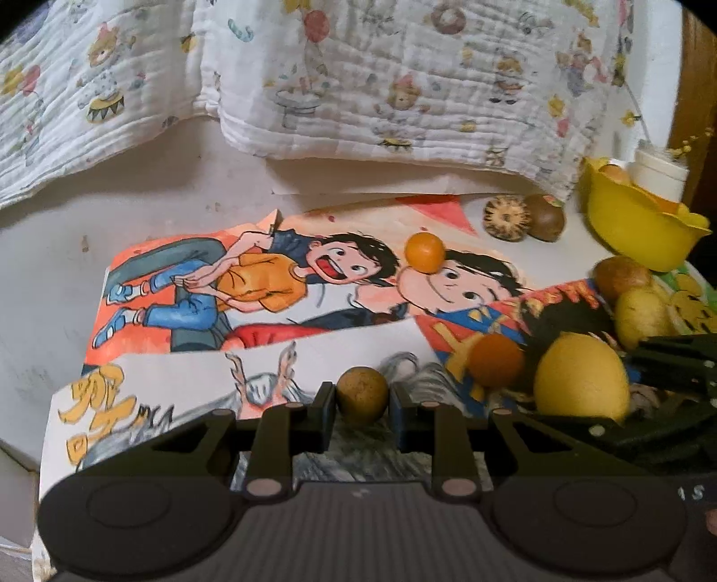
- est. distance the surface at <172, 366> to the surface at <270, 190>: 0.185 meters
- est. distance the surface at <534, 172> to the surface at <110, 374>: 0.443 meters
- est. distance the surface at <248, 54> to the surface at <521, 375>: 0.271 meters
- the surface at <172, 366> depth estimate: 0.175 meters
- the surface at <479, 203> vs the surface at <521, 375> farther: the surface at <479, 203>
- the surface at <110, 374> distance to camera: 0.156 meters
